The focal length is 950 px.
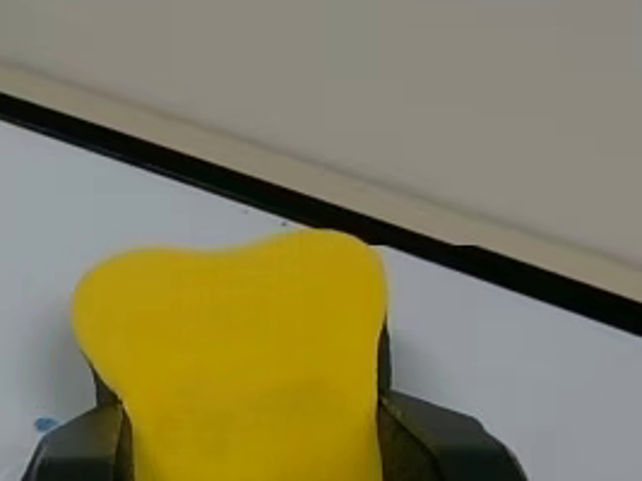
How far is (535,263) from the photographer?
13.9cm

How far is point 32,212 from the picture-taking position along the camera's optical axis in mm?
137

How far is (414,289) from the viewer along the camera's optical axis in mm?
130

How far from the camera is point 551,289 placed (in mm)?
133

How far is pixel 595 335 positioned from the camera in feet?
0.417

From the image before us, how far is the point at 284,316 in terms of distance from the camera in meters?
0.106

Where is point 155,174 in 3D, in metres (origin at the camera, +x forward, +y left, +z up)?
(0.140, 0.024, 0.010)

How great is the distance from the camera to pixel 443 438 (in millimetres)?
86

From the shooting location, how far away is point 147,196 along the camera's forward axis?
5.43 inches

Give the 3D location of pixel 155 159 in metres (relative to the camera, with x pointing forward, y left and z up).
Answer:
(0.142, 0.025, 0.012)

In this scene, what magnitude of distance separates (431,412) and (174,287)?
32mm

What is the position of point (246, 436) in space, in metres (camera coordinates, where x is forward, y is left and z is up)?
(0.096, 0.008, -0.020)

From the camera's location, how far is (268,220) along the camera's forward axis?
13.5 cm
